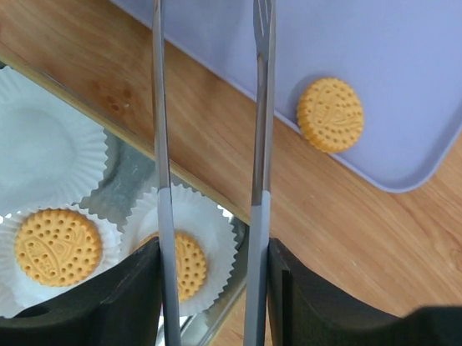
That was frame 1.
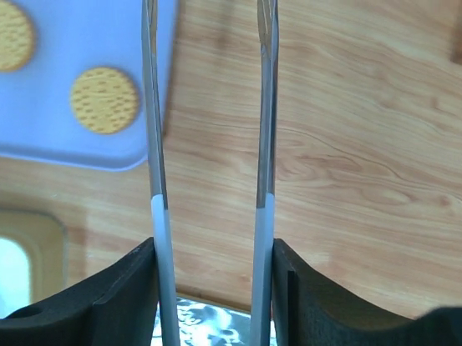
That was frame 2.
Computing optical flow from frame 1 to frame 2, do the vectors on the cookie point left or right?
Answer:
left
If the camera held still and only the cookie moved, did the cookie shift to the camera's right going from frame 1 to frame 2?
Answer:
no
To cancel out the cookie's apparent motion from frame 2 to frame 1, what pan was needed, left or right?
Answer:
right
